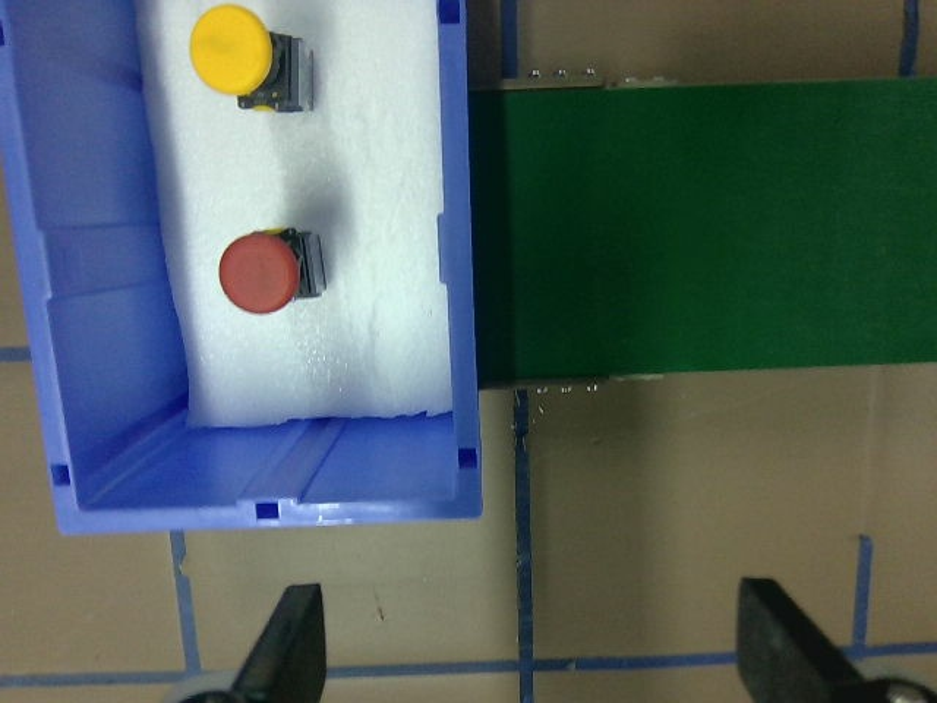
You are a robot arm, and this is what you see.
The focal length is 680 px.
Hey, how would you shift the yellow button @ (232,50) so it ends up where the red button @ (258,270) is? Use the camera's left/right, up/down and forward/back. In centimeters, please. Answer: 0.8 to the right, 9.9 down and 1.4 forward
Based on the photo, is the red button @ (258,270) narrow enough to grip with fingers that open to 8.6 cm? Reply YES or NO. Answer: YES
